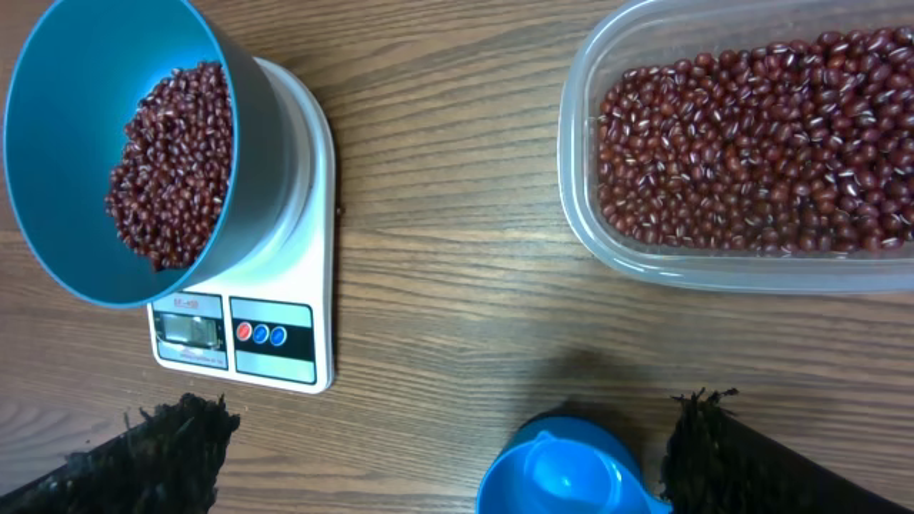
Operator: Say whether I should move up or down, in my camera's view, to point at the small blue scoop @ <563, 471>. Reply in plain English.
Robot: Move the hand down.
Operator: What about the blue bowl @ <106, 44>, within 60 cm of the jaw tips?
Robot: yes
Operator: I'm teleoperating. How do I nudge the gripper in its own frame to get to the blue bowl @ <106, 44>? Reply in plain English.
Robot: In the end effector's own frame, reaching the blue bowl @ <106, 44> takes a move of 20.4 cm to the left, 7.1 cm up and 22.1 cm forward.
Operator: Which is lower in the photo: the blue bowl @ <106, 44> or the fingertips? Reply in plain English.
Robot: In the photo, the fingertips appear lower than the blue bowl @ <106, 44>.
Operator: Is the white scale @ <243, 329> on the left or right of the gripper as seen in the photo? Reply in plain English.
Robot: My answer: left.
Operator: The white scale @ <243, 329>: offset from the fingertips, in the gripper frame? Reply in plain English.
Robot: Shift 14.6 cm to the left, 10.7 cm down and 19.5 cm forward.
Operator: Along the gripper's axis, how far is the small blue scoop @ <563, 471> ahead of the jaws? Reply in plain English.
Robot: 11.8 cm more.
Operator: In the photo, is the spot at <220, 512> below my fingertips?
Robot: Yes.
